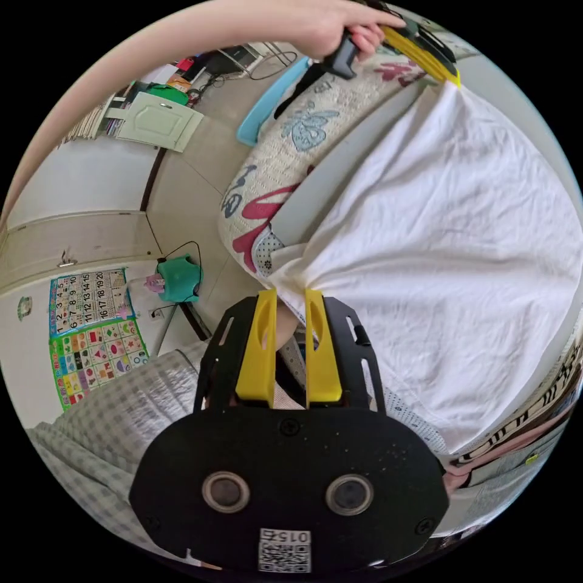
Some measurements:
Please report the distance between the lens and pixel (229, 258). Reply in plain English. I'd say 92.0 cm.
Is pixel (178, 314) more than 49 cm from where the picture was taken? yep
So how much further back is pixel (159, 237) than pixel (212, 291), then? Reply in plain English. Around 28.0 cm, I think.
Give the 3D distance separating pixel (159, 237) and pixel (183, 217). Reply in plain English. Just about 52.6 cm.
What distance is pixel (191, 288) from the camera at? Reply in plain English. Roughly 102.6 cm.
